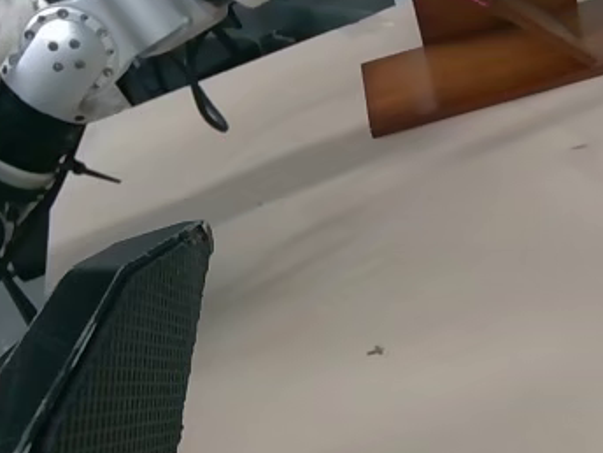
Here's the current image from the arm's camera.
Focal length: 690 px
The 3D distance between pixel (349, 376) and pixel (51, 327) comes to 28.9 cm.
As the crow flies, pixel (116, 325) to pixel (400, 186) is 42.2 cm.
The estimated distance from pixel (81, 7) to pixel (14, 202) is 13.2 cm.
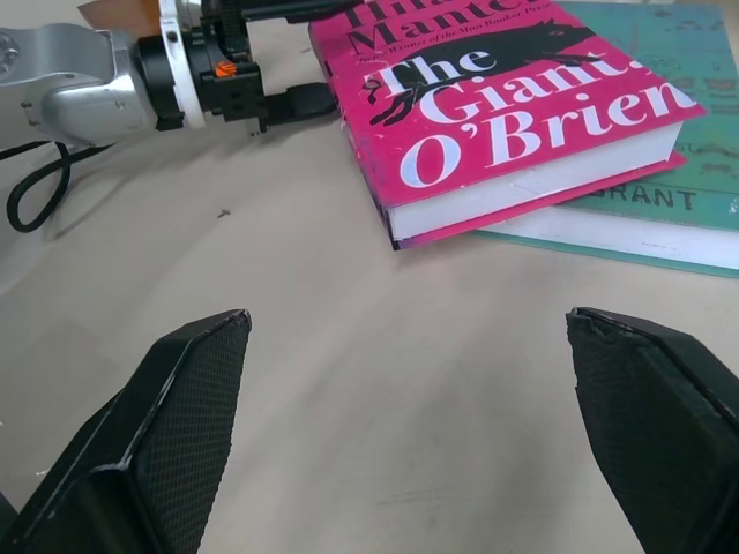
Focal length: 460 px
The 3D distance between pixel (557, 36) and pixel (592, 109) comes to 7.5 cm.
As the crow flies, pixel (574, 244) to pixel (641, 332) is 18.2 cm.
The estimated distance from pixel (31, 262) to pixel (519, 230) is 30.2 cm.
